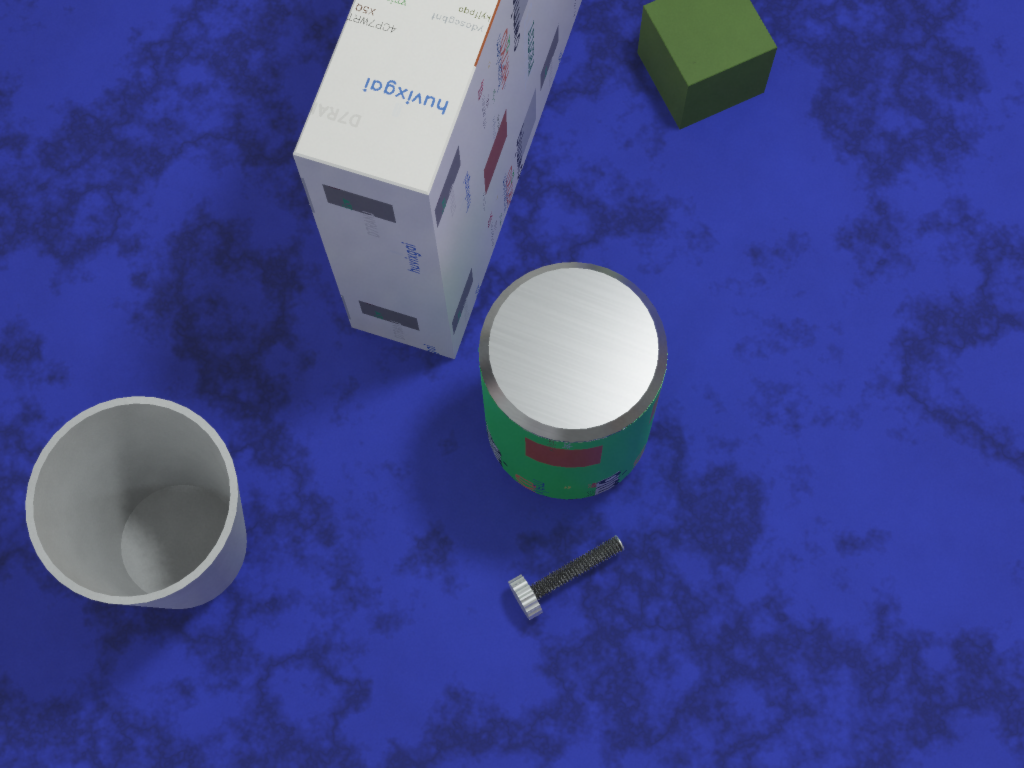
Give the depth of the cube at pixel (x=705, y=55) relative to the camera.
~73.6 cm.

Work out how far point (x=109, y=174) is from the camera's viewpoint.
~77.3 cm.

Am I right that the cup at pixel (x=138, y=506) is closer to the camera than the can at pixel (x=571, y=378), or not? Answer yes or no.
No.

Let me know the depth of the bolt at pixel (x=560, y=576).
~70.2 cm.

